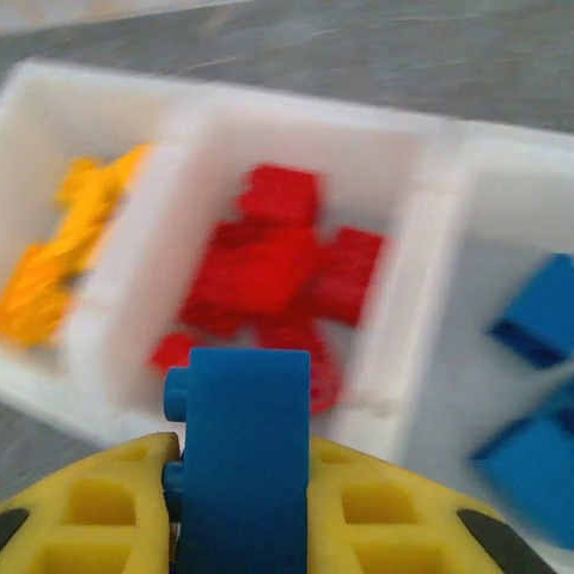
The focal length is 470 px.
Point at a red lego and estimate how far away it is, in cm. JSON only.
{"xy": [281, 194], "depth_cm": 25.1}
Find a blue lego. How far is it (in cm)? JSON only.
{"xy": [548, 322], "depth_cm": 20.1}
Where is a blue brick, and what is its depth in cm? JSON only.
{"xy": [531, 460], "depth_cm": 18.4}
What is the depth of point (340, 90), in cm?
31.2
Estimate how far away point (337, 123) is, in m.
0.21
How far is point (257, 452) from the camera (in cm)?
7.4
